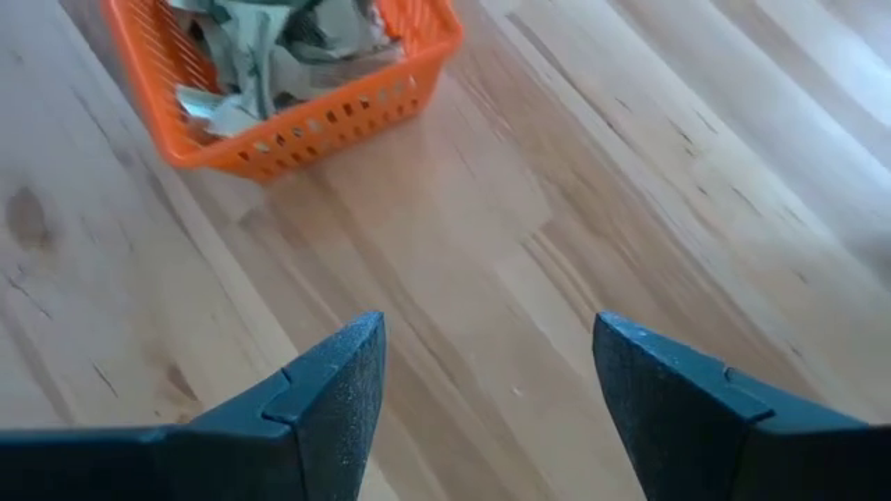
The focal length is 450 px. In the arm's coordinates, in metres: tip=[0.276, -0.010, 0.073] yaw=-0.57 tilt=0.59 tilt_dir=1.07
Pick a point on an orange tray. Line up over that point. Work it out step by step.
Orange tray: at (379, 99)
Spot straight below the gripper: (488, 341)
Error right in the picture ≈ -0.042 m
Error up in the picture ≈ 0.094 m
Picture right, in the arm's axes = (cos(yaw), sin(yaw)) = (cos(-0.57), sin(-0.57)) = (0.842, -0.540)
Picture up, in the arm's axes = (-sin(yaw), cos(yaw)) = (0.540, 0.842)
Move = error right * picture right + error up * picture up = -0.042 * (0.842, -0.540) + 0.094 * (0.540, 0.842) = (0.015, 0.102) m
Goal = tip + move = (0.276, -0.010) + (0.015, 0.102) = (0.291, 0.092) m
Length of the move = sqrt(0.015^2 + 0.102^2) = 0.103 m
Lined up already (within 0.02 m)? 0.103 >= 0.02, so no
